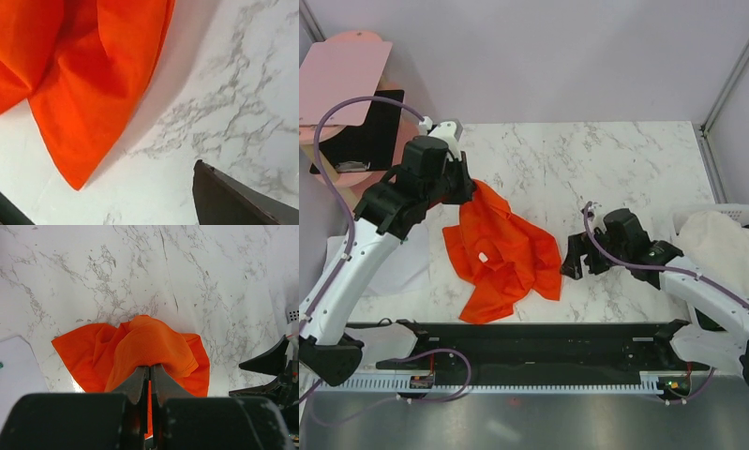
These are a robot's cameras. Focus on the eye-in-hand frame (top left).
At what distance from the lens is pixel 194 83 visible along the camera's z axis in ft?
0.83

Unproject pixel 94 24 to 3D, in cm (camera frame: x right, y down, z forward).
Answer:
(-3.9, -6.2, 25.8)

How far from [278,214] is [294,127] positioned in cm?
15.0

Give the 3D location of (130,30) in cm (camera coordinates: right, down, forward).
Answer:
(-1.2, -4.9, 22.2)

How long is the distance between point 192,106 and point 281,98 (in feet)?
0.18

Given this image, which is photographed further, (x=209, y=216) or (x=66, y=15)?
(x=66, y=15)

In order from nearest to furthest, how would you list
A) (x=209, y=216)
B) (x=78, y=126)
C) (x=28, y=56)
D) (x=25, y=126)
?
(x=209, y=216)
(x=28, y=56)
(x=78, y=126)
(x=25, y=126)

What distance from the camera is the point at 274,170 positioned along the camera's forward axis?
240 mm

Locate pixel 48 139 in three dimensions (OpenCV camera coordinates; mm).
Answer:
(-76, 20, 270)

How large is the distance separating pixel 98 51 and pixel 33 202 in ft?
0.45

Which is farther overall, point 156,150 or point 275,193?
point 156,150

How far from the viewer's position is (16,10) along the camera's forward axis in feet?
0.69

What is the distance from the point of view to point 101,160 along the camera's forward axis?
0.899ft

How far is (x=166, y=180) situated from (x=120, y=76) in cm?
8.1

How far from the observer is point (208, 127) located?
0.25 metres

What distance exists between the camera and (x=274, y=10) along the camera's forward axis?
236 mm

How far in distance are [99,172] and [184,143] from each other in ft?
0.22

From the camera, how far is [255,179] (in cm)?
24.4

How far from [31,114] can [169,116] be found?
0.374 ft

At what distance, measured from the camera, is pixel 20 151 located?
296 millimetres

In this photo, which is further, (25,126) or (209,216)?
(25,126)

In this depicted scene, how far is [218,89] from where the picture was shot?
0.811 feet

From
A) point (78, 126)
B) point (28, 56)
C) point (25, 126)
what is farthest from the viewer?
point (25, 126)
